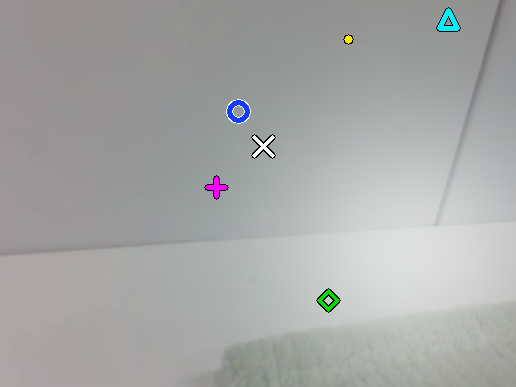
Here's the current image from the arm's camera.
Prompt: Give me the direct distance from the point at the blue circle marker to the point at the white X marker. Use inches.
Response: The distance is about 1.1 in.

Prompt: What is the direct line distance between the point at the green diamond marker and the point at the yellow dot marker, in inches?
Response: They're about 5.7 in apart.

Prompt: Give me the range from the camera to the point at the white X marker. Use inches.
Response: Close to 12.4 in.

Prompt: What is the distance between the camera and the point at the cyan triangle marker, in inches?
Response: Close to 12.0 in.

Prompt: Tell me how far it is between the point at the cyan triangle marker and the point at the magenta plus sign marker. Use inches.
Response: Somewhere around 6.4 in.

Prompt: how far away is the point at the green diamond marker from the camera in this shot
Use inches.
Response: 11.7 in from the camera.

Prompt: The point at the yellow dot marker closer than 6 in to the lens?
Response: nope

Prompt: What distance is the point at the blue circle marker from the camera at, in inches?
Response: About 11.8 in.

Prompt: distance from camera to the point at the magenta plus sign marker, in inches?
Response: About 12.7 in from the camera.

